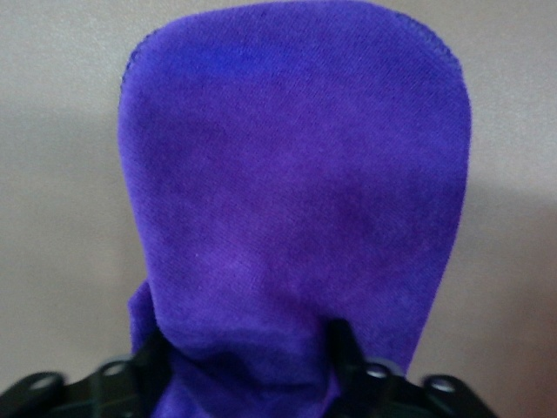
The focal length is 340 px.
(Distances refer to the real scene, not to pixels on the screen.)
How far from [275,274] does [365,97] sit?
0.073 metres

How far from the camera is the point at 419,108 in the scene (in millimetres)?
124

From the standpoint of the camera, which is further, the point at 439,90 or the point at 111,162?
the point at 111,162

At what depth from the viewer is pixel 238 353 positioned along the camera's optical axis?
12.9 cm

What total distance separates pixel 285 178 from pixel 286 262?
31 mm

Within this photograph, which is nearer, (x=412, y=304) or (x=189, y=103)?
(x=189, y=103)

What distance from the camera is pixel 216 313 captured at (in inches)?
4.79

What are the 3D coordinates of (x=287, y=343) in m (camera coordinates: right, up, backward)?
(0.003, -0.051, -0.129)

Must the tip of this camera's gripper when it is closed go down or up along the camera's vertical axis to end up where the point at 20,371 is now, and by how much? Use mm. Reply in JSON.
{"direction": "down", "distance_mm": 22}

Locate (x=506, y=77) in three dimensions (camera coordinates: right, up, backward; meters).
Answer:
(0.088, 0.052, -0.131)

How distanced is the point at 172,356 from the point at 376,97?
0.409 ft

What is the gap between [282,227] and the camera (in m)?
0.126

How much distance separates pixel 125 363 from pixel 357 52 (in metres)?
0.136

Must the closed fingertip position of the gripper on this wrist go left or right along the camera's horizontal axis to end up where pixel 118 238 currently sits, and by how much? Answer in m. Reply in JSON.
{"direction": "left", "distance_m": 0.062}

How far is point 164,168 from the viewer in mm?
118

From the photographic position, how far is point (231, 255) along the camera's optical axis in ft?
0.401

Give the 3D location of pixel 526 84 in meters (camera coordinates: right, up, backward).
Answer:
(0.096, 0.050, -0.131)

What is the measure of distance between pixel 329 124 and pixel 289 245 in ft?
0.155

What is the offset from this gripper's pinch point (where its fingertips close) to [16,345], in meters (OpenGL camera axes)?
(-0.121, -0.008, -0.003)

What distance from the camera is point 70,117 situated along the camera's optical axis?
140mm

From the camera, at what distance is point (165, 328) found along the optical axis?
0.399ft

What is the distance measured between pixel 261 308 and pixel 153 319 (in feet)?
0.148

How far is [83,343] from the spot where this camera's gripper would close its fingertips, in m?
0.087

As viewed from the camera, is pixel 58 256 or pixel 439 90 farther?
pixel 58 256

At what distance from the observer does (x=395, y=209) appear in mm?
132
